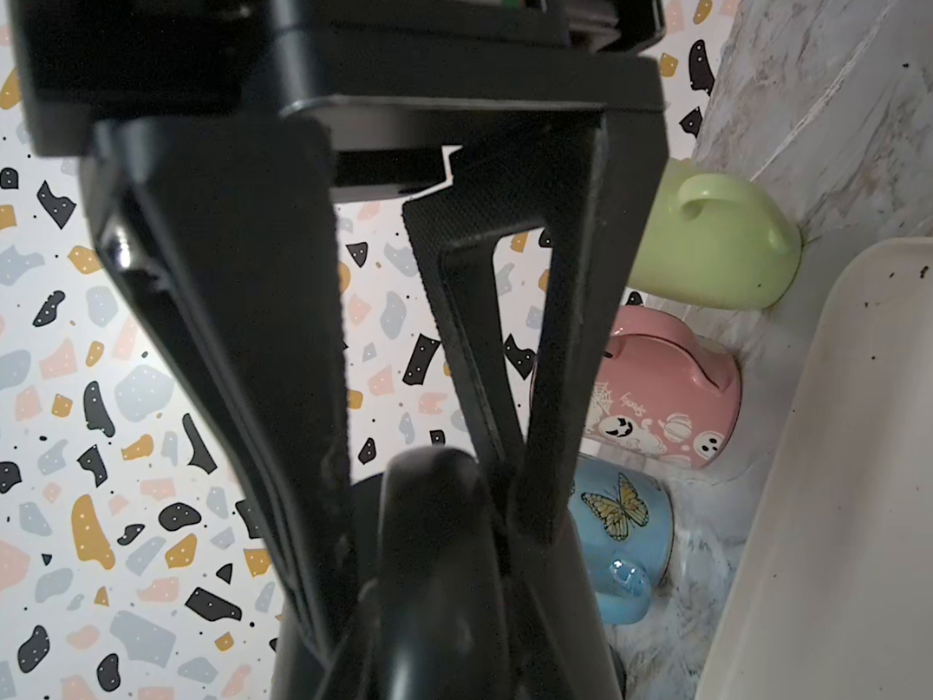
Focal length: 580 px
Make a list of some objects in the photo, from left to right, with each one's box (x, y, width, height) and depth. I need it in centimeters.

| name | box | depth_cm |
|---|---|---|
| blue butterfly mug | [568, 455, 106, 170] | 40.0 |
| pink mug | [584, 305, 157, 164] | 36.4 |
| green mug | [629, 159, 172, 151] | 34.2 |

